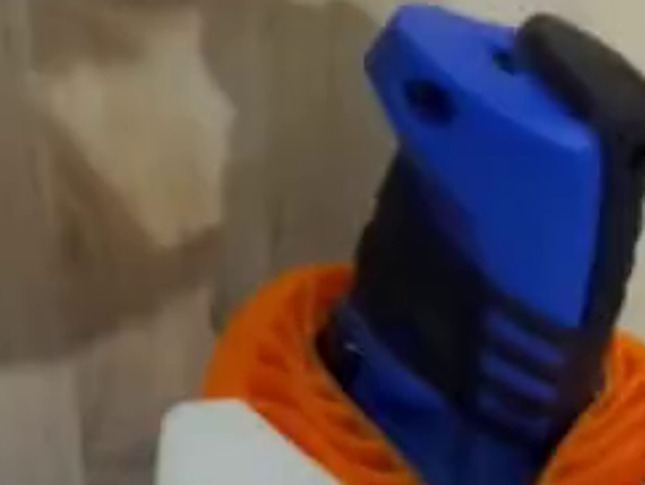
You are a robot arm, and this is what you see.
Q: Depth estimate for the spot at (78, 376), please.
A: around 22.4 cm
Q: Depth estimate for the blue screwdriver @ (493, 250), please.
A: around 15.8 cm
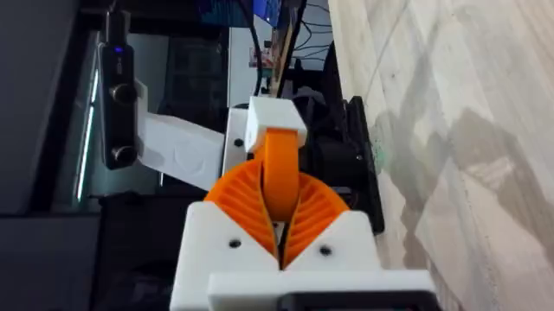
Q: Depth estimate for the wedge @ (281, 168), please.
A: around 17.4 cm
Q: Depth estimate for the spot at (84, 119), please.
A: around 186.1 cm
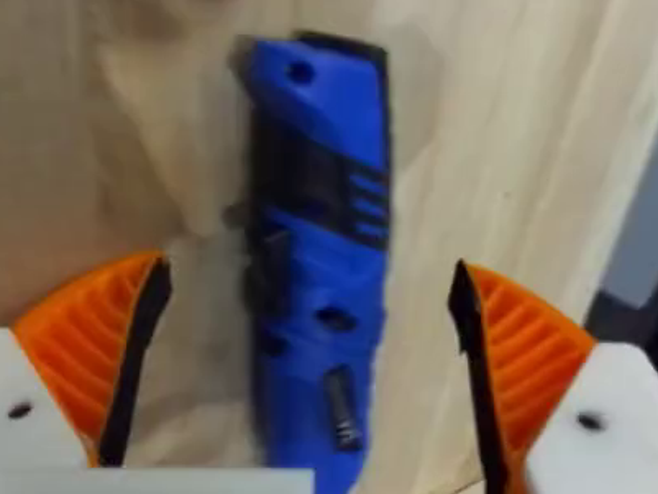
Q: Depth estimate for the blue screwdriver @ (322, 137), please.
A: around 17.2 cm
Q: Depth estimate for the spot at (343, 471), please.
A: around 24.5 cm
